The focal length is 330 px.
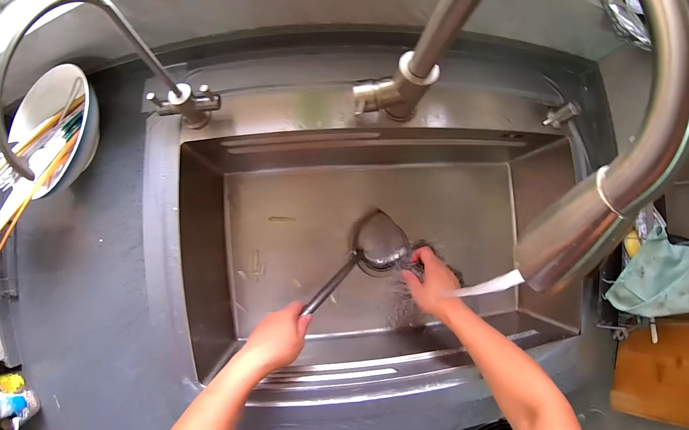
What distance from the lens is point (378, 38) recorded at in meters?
0.425

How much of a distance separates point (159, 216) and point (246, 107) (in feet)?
0.674

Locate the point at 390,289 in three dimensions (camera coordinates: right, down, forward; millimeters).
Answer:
(90, 147, 628)

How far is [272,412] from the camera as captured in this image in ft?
1.333

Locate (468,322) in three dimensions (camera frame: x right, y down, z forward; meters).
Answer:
(0.178, 0.156, 0.430)

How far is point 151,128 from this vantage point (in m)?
0.411

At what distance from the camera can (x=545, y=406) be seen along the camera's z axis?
10.37 inches

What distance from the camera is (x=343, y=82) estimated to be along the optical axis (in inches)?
17.58

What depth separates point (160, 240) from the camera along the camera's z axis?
40.1 cm

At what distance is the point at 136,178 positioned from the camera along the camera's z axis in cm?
40.5

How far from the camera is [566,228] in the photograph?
14.2 centimetres

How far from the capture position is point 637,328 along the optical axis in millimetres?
384

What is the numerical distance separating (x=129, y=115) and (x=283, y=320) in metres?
0.390

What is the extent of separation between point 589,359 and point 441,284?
0.345 metres

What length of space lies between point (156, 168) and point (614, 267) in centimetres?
71.2

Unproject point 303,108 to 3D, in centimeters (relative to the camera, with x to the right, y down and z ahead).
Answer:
(-6.2, -15.7, 46.3)
